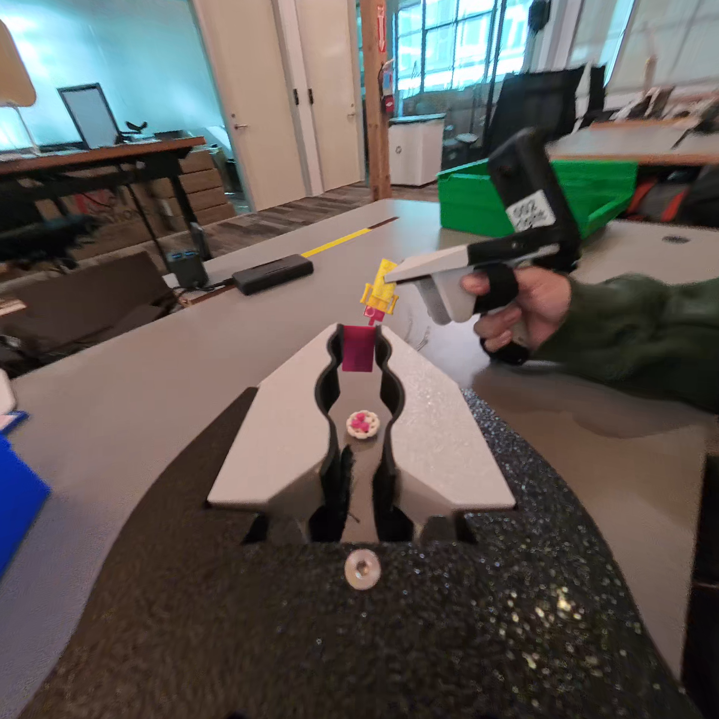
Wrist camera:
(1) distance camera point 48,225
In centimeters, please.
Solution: roughly 174.4 cm
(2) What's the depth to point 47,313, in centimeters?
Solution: roughly 44.5 cm
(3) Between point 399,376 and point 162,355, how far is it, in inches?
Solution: roughly 14.7 in
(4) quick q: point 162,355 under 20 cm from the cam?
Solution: no
